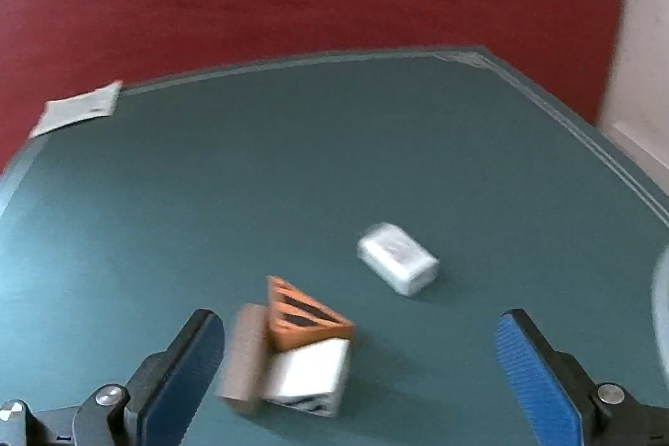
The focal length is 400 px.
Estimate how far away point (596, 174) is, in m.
0.37
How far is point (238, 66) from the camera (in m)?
0.57
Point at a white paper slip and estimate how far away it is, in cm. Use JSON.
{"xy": [97, 103], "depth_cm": 48.3}
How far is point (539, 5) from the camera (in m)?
0.73
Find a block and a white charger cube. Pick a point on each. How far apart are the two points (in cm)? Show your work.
Block: at (298, 319), depth ~ 20.5 cm
White charger cube: at (404, 264), depth ~ 24.7 cm
Difference in the image plane ~ 6.6 cm
Depth difference = 24.7 - 20.5 = 4.2 cm
Total distance = sqrt(difference in the image plane**2 + depth difference**2) = sqrt(6.6**2 + 4.2**2) = 7.8 cm
